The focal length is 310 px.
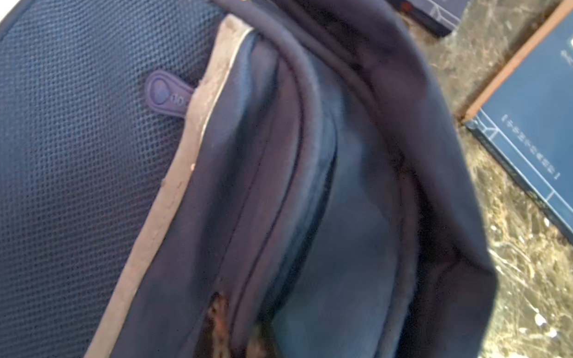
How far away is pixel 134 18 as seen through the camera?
0.10 m

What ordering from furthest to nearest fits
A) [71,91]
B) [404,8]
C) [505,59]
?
[505,59], [404,8], [71,91]

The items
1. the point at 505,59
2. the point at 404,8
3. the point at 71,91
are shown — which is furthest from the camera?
the point at 505,59

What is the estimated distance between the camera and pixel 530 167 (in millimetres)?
228

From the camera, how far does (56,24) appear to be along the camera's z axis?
10.4cm

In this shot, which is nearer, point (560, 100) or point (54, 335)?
point (54, 335)

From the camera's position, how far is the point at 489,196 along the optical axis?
228 millimetres

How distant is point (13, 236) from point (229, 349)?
0.320ft

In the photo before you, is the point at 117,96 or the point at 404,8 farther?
the point at 404,8

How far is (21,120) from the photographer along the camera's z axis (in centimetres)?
10.4

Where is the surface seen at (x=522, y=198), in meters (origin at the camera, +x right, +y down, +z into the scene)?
(0.150, 0.009, 0.234)

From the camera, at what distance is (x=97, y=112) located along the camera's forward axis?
10.7 centimetres

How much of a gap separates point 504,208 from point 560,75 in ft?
0.30

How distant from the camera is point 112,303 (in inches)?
4.67

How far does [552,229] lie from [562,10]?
142 millimetres

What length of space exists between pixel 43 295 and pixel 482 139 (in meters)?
0.26

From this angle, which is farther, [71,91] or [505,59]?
[505,59]

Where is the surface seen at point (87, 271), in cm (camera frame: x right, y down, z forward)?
(-7.8, 3.4, 11.6)

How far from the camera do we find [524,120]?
226 mm

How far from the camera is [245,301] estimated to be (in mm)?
94

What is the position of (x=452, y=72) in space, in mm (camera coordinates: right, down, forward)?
(111, -70, 225)

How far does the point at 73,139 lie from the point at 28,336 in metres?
0.07

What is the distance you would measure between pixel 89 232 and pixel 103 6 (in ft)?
0.27
